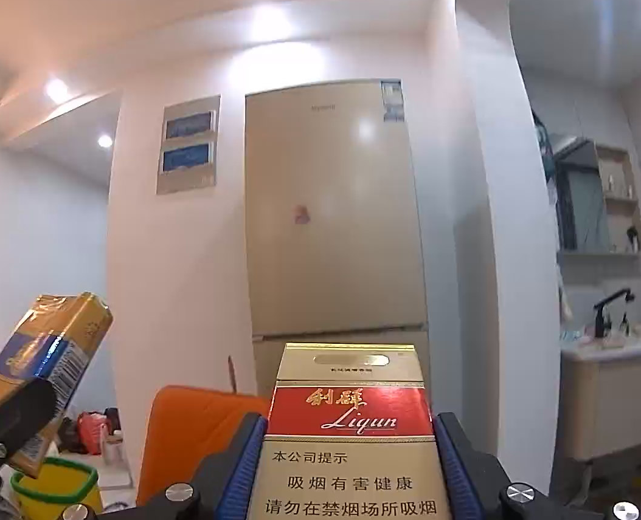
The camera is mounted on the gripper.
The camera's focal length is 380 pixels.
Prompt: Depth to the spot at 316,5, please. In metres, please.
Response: I'd estimate 1.548 metres.

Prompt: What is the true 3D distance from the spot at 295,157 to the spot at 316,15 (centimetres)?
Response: That's roughly 105.1 centimetres.

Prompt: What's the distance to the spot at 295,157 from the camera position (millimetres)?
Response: 1149 millimetres.

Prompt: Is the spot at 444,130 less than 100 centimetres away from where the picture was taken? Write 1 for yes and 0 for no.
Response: 0

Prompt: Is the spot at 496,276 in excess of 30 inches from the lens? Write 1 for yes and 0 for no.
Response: 1

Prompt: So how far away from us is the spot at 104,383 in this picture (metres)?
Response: The camera is 2.951 metres from the spot at 104,383.

